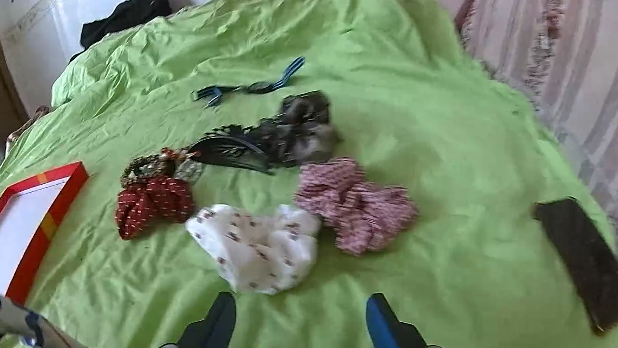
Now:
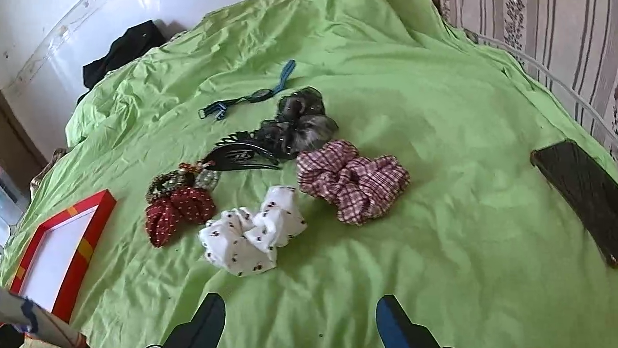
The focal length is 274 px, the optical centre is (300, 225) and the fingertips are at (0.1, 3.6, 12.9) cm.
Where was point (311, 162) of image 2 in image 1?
[317, 176]
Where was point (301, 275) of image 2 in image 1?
[286, 304]
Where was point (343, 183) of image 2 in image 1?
[347, 206]
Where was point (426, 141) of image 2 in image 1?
[433, 175]
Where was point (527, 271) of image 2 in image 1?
[519, 332]
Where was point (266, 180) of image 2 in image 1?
[255, 183]
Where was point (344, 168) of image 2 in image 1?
[350, 190]
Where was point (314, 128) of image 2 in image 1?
[318, 137]
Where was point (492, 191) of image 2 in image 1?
[493, 241]
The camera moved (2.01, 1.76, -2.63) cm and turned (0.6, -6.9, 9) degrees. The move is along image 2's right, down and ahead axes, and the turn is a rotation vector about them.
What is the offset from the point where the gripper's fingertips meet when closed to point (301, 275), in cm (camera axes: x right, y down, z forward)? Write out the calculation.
Match in image 1: (286, 304)
Lens distortion: small
Corrected for the turn = (286, 304) rotated by (-0.6, 6.9, -9) degrees = (332, 306)
Shift in x = 332 - 301 = 31 px
Pixels from centre = 332 - 300 = 32 px
Depth = (focal length · move right - pixels from centre · move ahead) / shift = (274 · 2.01 - 32 · (-2.63)) / 31 = (550.74 - (-84.16)) / 31 = 634.9 / 31 = 20.5 cm
Right of the camera = (x - centre x) · depth / focal length = (301 - 300) · 20.5 / 274 = 0.1 cm
Down from the camera = (y - centre y) · depth / focal length = (275 - 225) · 20.5 / 274 = 3.7 cm
From the fingertips = (right, down, depth) - fingertips = (0.1, 3.7, 20.5) - (0.1, 3.6, 12.9) = (0.0, 0.1, 7.6) cm
Between the fingers? no
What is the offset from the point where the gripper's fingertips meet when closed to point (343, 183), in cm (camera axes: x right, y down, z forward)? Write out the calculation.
Match in image 1: (347, 206)
Lens distortion: small
Corrected for the turn = (347, 206) rotated by (-0.6, 6.9, -9) degrees = (378, 198)
Shift in x = 378 - 343 = 35 px
Pixels from centre = 378 - 300 = 78 px
Depth = (focal length · move right - pixels from centre · move ahead) / shift = (274 · 2.01 - 78 · (-2.63)) / 35 = (550.74 - (-205.14)) / 35 = 755.88 / 35 = 21.6 cm
Right of the camera = (x - centre x) · depth / focal length = (343 - 300) · 21.6 / 274 = 3.4 cm
Down from the camera = (y - centre y) · depth / focal length = (183 - 225) · 21.6 / 274 = -3.3 cm
From the fingertips = (right, down, depth) - fingertips = (3.4, -3.3, 21.6) - (0.1, 3.6, 12.9) = (3.3, -6.9, 8.7) cm
Between the fingers? no
